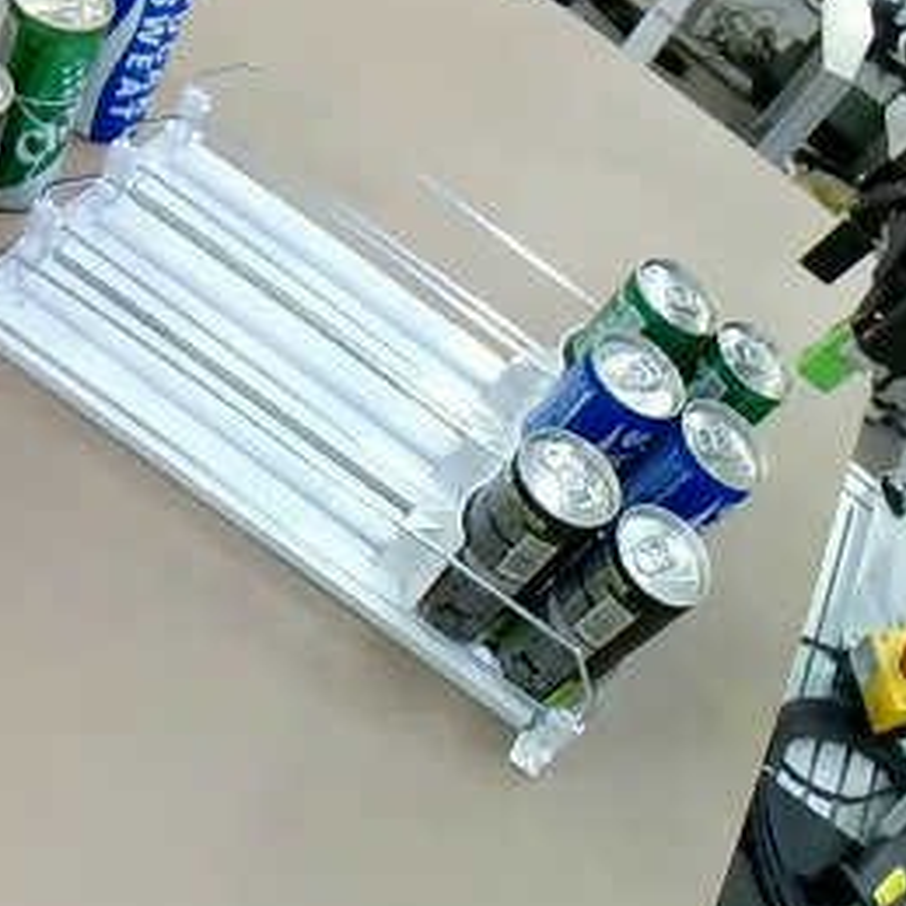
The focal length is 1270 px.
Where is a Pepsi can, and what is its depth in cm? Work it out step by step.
Location: (620, 393)
Edge pixels: (569, 370), (657, 438)
Size in the image = √((657 - 569)² + (438 - 370)²) = 111 px
Actual size ≈ 5.2 cm
Depth = focal length · actual size / size in the image = 1270 · 5.2 / 111 = 59.5 cm
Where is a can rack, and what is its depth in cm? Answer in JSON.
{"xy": [208, 306], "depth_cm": 67.2}
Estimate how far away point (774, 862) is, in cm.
84.5
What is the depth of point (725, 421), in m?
0.586
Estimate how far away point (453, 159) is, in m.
0.841
